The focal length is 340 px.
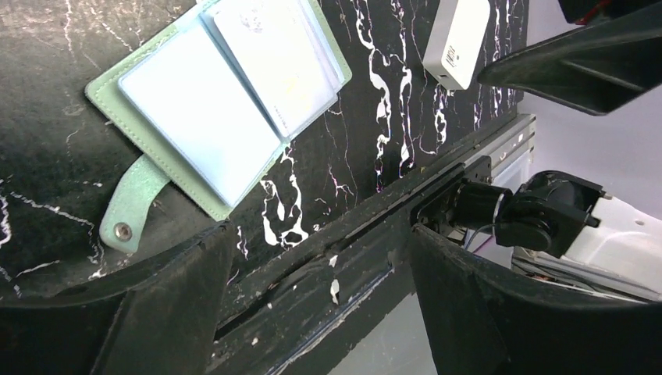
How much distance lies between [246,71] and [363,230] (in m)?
0.199

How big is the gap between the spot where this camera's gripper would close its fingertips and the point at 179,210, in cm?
10.5

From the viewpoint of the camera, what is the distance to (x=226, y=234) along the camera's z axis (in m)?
0.140

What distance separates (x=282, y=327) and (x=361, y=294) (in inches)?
3.92

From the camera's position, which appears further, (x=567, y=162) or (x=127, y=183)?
(x=567, y=162)

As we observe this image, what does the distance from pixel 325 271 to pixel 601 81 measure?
241mm

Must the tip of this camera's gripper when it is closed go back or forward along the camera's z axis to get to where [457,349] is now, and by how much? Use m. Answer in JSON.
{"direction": "back", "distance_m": 0.056}

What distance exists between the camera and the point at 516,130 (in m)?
0.573

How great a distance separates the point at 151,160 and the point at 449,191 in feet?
1.172

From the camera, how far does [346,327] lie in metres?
0.345

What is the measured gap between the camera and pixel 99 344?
0.200ft

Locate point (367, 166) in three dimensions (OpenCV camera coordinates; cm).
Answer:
(4.0, -2.3, 32.2)

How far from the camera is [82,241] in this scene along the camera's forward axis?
0.175m

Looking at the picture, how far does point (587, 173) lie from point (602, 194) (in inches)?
11.63

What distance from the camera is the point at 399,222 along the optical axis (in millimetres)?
386

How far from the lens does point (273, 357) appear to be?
0.287 m

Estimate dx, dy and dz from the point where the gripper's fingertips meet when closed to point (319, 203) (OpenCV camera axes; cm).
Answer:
(-0.2, -0.7, 13.9)

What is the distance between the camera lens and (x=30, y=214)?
15.9cm

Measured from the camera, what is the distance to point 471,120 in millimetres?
455

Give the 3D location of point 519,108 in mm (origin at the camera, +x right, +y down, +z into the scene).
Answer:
(347, -147, 596)

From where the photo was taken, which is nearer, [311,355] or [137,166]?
[137,166]

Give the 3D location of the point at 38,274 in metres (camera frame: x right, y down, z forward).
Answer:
(-0.142, 0.042, 0.165)

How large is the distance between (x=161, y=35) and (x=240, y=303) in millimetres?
187

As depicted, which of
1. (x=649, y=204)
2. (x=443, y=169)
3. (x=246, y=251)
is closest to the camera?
(x=246, y=251)

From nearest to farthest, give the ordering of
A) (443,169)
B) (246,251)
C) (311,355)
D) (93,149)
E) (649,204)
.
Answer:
(93,149) → (246,251) → (311,355) → (443,169) → (649,204)

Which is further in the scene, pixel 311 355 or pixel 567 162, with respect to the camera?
pixel 567 162

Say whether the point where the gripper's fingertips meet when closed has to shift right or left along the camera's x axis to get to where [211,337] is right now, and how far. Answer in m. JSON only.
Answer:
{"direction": "left", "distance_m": 0.039}
